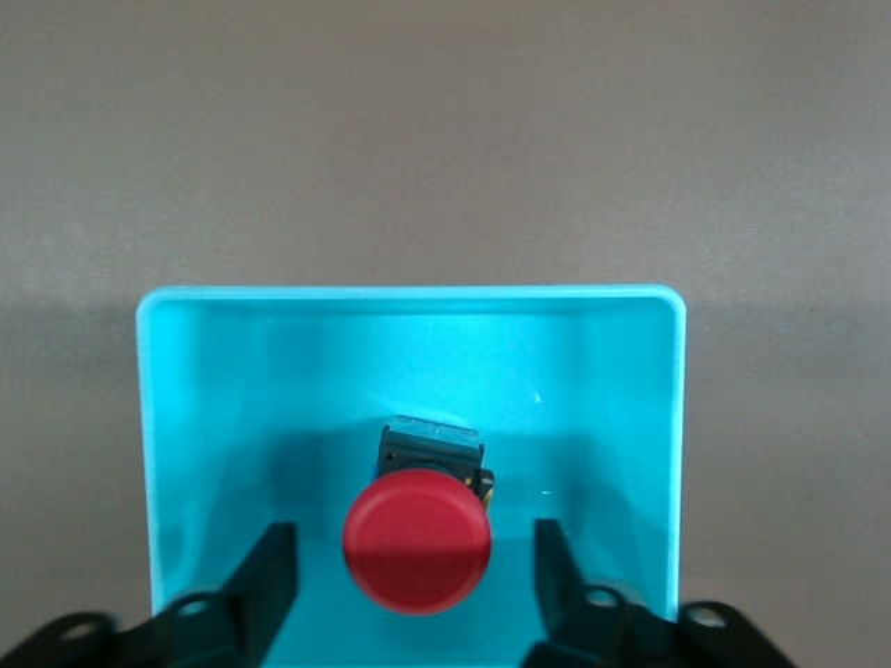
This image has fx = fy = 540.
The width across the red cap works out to 38 mm.
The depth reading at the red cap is 137 mm.
